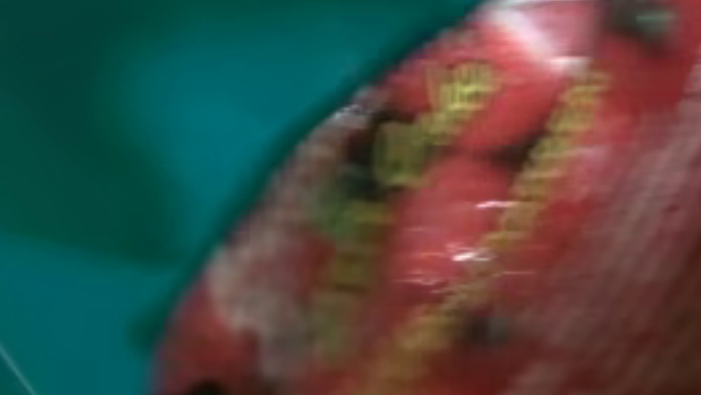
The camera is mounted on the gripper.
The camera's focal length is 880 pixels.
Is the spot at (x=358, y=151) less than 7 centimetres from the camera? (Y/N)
N
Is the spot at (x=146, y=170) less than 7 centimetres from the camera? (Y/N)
N
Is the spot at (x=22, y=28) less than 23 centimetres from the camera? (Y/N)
Y
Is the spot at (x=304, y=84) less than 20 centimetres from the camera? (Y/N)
Y
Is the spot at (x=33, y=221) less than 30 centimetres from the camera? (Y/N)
Y
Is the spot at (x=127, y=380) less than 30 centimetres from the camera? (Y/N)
Y
